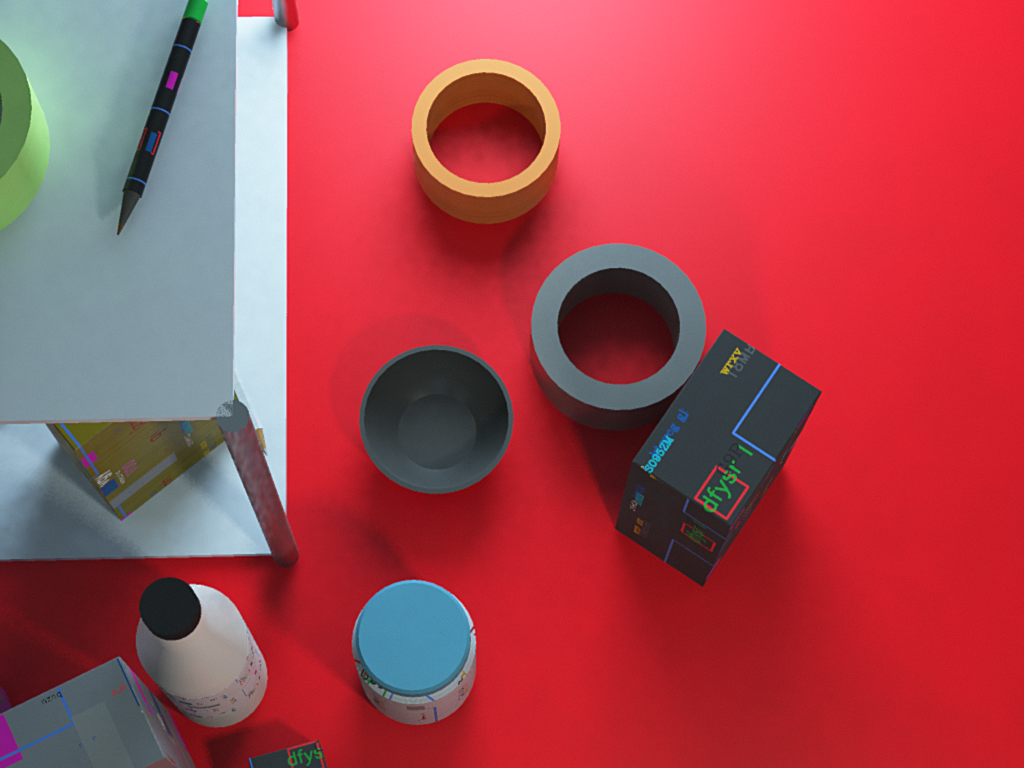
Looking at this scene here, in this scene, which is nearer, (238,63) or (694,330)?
(694,330)

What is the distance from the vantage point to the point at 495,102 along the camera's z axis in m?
1.493

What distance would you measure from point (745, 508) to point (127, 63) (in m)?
0.417

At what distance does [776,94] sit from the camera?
1499 mm

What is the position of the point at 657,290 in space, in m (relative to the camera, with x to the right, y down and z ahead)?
(0.091, -0.059, 1.423)

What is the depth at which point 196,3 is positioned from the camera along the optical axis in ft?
3.780

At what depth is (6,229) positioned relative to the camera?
3.697ft

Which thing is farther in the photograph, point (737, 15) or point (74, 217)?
point (737, 15)

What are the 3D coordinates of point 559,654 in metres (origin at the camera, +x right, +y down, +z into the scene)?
(0.029, 0.166, 1.391)

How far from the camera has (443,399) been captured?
56.37 inches

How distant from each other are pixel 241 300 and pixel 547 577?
26.3 cm

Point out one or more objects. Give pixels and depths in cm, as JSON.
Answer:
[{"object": "jar", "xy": [415, 652], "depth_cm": 128.0}, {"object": "bowl", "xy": [436, 419], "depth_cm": 142.8}]

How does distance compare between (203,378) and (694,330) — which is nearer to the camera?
(203,378)

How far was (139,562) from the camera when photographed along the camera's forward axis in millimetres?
1403

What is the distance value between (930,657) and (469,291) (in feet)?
1.211

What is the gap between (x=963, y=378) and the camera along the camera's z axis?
4.739 ft

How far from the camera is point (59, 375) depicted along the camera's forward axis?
1106mm

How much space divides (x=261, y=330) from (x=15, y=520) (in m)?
0.193
